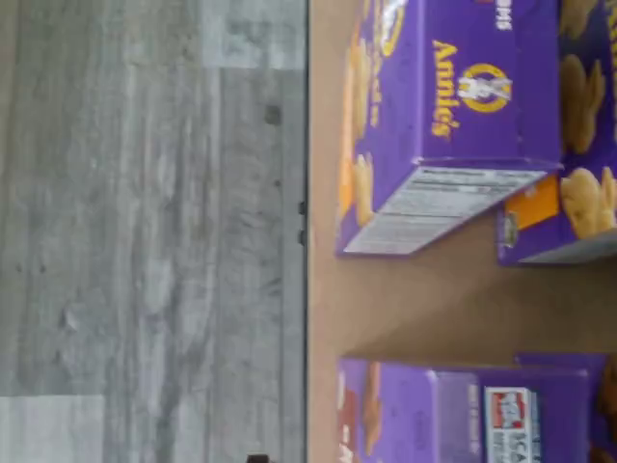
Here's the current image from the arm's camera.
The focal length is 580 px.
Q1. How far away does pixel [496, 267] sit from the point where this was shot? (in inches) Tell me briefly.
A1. Somewhere near 14.9 inches.

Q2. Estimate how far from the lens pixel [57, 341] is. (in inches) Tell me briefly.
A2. Looks like 16.2 inches.

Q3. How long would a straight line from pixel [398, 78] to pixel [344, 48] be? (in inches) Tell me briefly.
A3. The distance is about 8.1 inches.

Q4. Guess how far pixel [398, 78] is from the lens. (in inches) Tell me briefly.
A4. Close to 8.1 inches.

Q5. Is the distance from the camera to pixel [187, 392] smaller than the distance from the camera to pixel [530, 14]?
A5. No.

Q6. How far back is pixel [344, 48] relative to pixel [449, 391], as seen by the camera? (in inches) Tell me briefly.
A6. Around 9.2 inches, I think.

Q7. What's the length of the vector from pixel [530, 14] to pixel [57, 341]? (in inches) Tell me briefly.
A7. About 14.4 inches apart.

